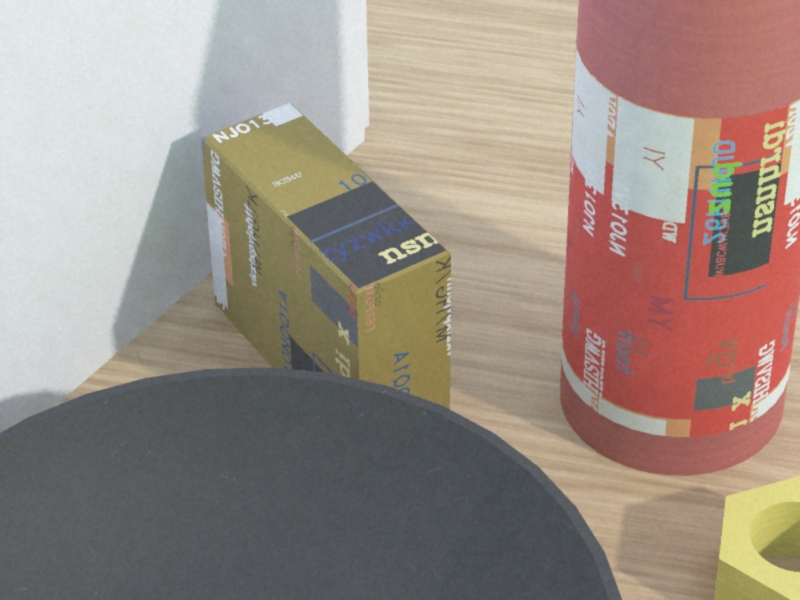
what is distance of the box @ 323,259 to the camera
(in centimeters) Format: JSON Answer: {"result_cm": 60.0}
Give the 3D distance separating the box @ 323,259 and the point at 42,108. (in centimeters) Format: JSON Answer: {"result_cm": 8.3}
Quick one: depth of the point at 12,14 in centimeters? Format: JSON Answer: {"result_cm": 56.8}
20 cm — is the point at 161,522 closer than that to the camera? Format: JSON Answer: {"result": false}
